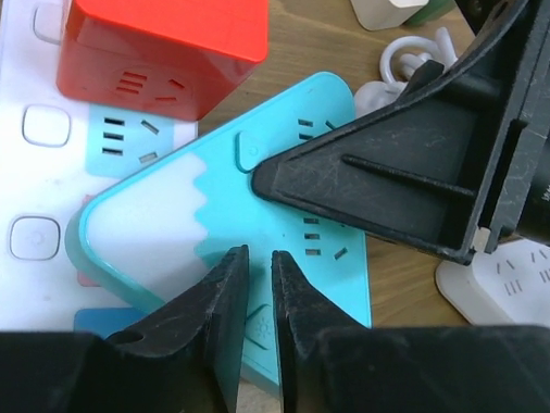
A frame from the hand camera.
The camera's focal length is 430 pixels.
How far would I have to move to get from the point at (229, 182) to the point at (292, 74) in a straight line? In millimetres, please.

About 123 millimetres

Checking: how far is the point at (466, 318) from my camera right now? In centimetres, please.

About 28.5 centimetres

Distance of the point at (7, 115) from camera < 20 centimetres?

Yes

